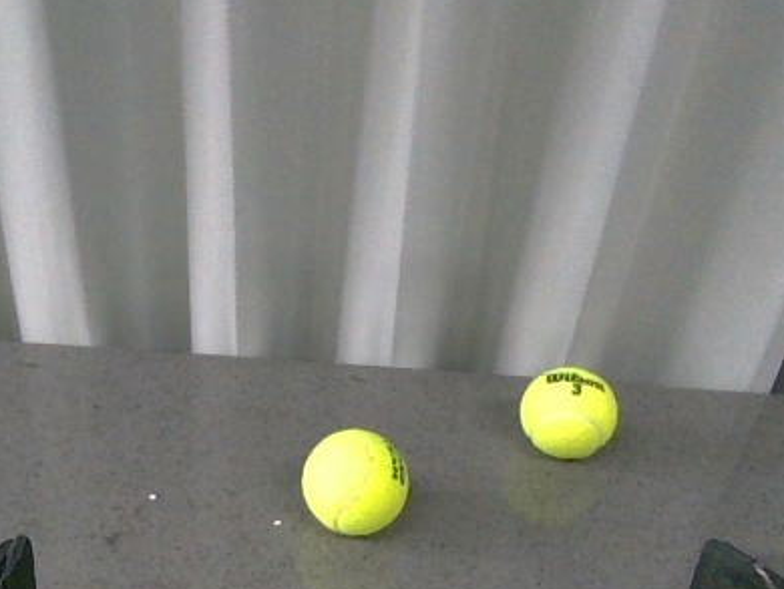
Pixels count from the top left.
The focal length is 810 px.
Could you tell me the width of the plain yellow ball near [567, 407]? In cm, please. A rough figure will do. 7 centimetres
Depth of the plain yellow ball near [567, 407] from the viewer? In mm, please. 579 millimetres
